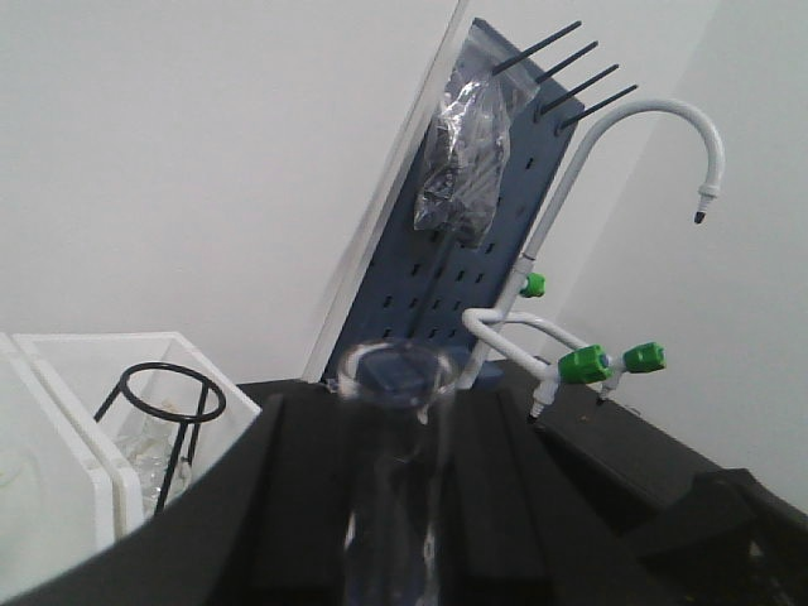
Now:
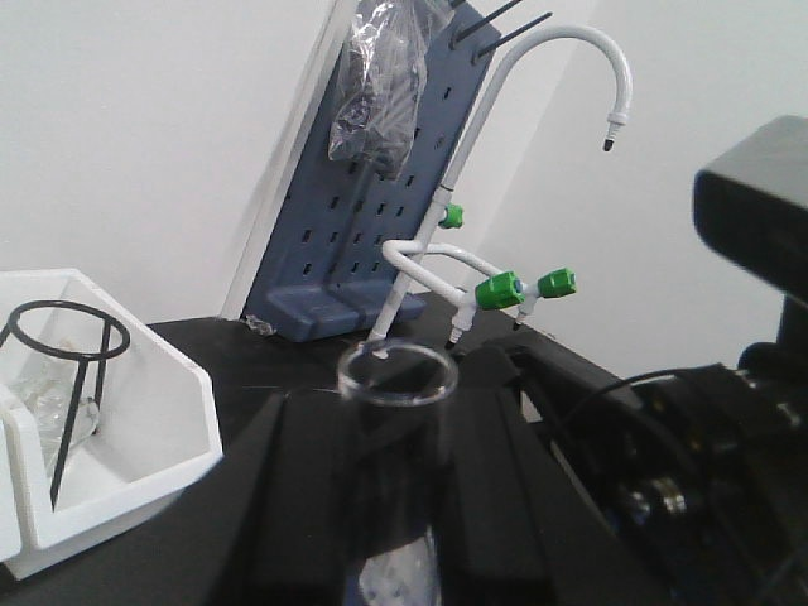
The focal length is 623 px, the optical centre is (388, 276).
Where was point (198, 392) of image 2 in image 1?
hidden
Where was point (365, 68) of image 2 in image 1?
[451, 143]
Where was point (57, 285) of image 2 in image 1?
[161, 347]
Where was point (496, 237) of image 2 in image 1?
[578, 306]
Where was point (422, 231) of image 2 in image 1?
[502, 300]
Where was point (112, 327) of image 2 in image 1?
[210, 390]
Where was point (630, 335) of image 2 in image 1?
[726, 415]
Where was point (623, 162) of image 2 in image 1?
[715, 234]
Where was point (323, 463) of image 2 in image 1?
on the gripper
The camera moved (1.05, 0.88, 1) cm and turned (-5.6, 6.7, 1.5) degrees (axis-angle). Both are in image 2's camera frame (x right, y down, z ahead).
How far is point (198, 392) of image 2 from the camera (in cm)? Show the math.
In image 1: hidden, so can't triangulate
Depth ≈ 49.2 cm
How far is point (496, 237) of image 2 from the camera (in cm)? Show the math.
In image 1: (578, 306)
Lens distortion: small
Corrected for the turn = (578, 306) rotated by (5.6, -6.7, -1.5) degrees = (501, 241)
Parallax in x = 501 - 496 = 5 px, too small to triangulate
Depth ≈ 145.7 cm
